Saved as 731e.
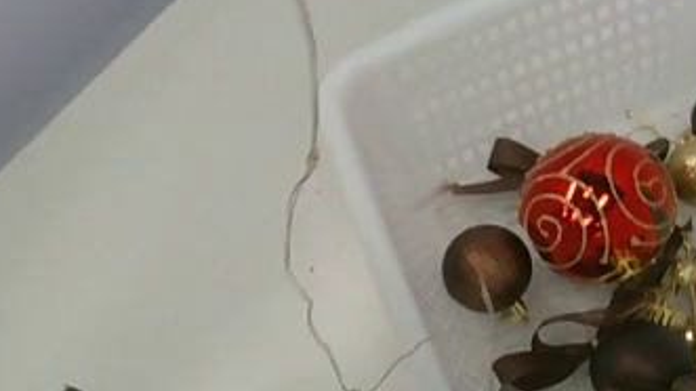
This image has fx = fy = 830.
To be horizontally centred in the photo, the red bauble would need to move left.
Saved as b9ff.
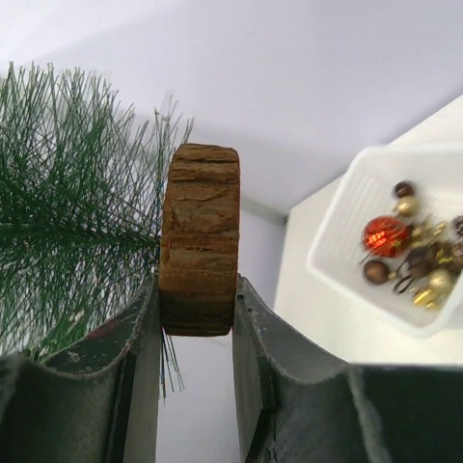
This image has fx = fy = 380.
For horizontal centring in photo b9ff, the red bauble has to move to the left.
